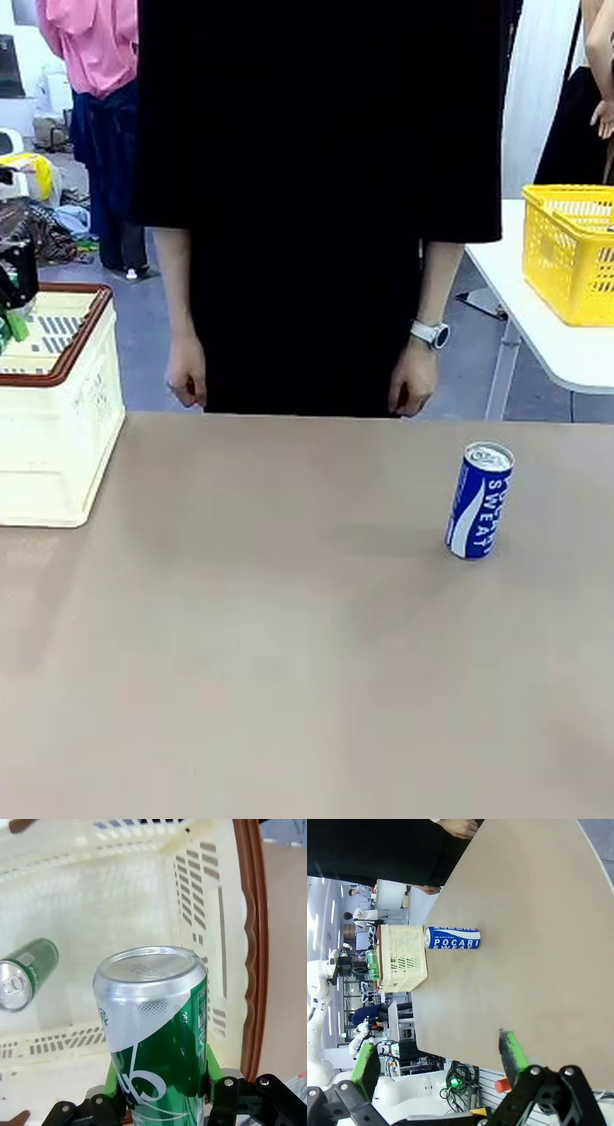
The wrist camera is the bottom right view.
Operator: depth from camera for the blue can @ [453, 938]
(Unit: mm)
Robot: Somewhere near 516 millimetres.
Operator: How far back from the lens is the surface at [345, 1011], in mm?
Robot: It's about 5325 millimetres away.
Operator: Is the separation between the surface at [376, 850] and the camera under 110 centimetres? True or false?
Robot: true
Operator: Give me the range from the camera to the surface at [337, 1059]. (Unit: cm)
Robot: About 525.5 centimetres from the camera.
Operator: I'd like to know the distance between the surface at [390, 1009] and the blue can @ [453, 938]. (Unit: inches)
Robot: Close to 136.4 inches.
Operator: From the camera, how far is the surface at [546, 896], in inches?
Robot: The surface at [546, 896] sits about 14.6 inches away.
